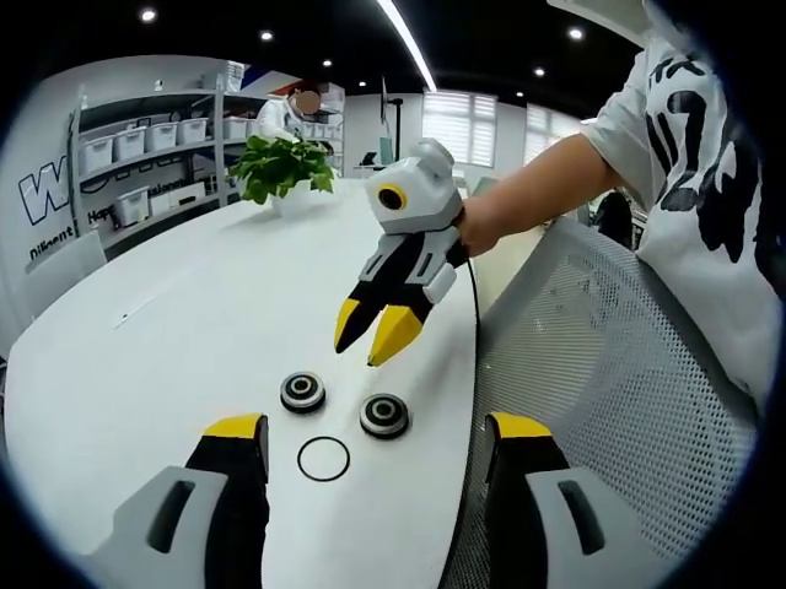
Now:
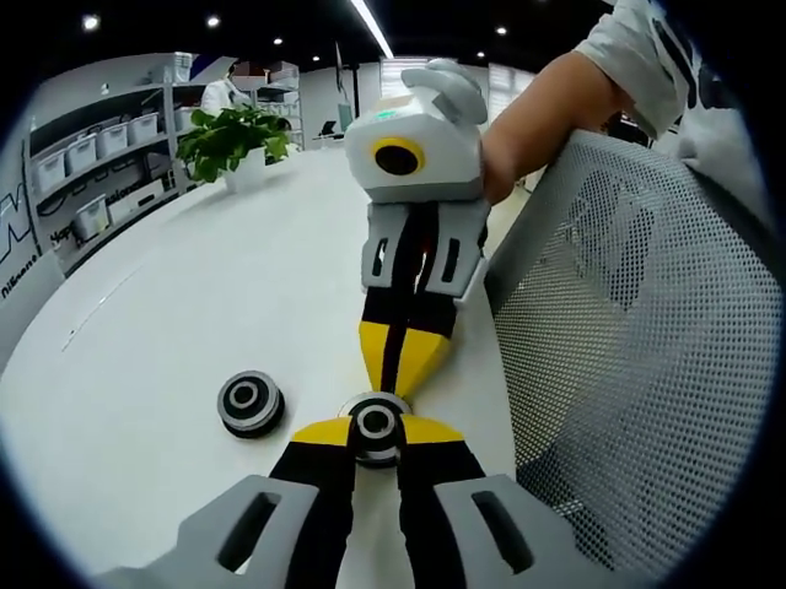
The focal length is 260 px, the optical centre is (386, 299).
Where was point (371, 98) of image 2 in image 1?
[412, 129]
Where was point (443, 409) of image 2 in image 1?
[427, 411]
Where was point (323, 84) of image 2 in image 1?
[367, 113]
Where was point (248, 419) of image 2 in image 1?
[303, 400]
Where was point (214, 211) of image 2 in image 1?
[262, 233]
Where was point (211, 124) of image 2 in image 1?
[266, 151]
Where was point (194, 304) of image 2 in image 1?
[254, 317]
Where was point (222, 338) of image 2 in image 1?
[280, 346]
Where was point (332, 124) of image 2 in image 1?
[373, 155]
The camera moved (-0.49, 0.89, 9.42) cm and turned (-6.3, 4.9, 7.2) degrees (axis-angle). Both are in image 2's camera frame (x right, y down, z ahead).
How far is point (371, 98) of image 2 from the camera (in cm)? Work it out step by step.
Match in image 1: (412, 129)
Lens distortion: too large to triangulate
Depth by eye ≈ 404.5 cm
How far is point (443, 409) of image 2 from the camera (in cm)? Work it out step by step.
Match in image 1: (427, 411)
Lens distortion: too large to triangulate
Depth by eye ≈ 14.7 cm
